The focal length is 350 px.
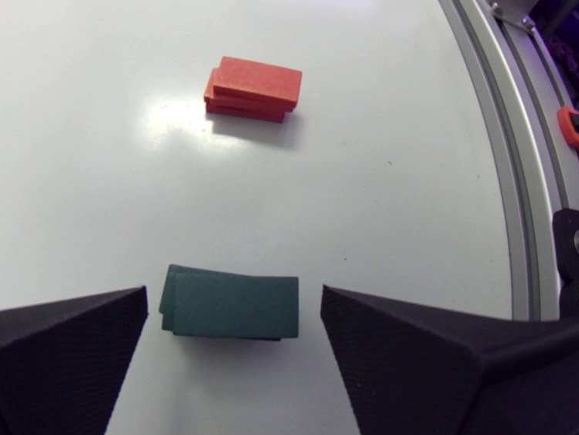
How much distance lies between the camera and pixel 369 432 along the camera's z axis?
8.6cm

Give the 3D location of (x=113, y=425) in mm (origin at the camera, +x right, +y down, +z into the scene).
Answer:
(-75, 96, 124)

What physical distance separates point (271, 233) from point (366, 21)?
0.17 metres

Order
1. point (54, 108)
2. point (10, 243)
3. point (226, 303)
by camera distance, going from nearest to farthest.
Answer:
1. point (226, 303)
2. point (10, 243)
3. point (54, 108)

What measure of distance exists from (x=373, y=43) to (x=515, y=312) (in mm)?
194

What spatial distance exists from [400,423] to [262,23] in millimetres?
225

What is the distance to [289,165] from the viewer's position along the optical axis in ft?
0.58

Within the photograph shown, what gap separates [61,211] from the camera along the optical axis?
0.15 metres

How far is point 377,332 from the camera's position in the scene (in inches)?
3.35

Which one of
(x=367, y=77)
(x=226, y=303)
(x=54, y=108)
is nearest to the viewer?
(x=226, y=303)

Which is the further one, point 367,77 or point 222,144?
point 367,77

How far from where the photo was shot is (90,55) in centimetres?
17.7

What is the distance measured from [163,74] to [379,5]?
177mm

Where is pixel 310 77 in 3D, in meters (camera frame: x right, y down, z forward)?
(0.014, -0.082, 0.197)

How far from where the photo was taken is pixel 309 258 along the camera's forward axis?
0.17 m

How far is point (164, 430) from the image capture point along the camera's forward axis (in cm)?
12.9

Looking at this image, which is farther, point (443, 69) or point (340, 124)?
point (443, 69)

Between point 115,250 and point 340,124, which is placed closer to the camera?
point 115,250

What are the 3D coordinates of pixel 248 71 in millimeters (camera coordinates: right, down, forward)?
(-19, -72, 163)

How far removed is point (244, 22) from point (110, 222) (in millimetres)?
151

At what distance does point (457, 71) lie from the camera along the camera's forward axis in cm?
22.6

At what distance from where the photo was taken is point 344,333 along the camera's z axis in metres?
0.10

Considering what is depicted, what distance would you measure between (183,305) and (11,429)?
7.5cm
